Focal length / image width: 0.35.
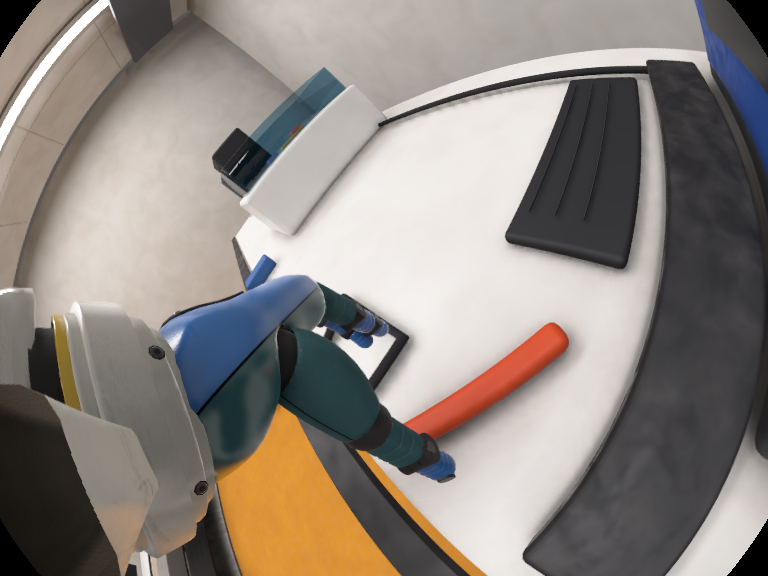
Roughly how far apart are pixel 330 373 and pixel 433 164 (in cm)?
54.1

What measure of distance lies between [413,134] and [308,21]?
2.601 m

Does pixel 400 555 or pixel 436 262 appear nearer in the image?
pixel 400 555

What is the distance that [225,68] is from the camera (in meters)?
2.562

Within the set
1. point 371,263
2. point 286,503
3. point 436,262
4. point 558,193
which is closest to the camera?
point 558,193

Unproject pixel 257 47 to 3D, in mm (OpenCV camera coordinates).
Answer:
(-1701, -3233, 2315)

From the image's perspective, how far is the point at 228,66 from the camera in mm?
2573

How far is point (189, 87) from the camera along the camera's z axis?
2.382m

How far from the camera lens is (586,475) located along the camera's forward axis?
11.0cm

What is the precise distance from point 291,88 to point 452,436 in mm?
4382

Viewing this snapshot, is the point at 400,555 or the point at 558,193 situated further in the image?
the point at 558,193

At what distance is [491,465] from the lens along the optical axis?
190 millimetres

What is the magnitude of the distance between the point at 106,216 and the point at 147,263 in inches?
39.31

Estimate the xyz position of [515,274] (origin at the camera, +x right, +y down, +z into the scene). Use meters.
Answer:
(0.146, -0.015, 0.276)

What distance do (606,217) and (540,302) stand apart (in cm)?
11.8

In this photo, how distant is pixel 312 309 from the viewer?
111 millimetres

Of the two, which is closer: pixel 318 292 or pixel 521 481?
pixel 318 292

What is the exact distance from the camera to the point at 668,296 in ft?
0.388

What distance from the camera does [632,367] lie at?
0.487ft

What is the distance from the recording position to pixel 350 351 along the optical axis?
1.294 ft

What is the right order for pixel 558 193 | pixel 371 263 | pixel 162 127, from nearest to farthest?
1. pixel 558 193
2. pixel 371 263
3. pixel 162 127

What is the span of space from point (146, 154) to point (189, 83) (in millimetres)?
1198

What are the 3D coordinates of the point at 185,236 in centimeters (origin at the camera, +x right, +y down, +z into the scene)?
(-281.6, -73.1, 306.6)
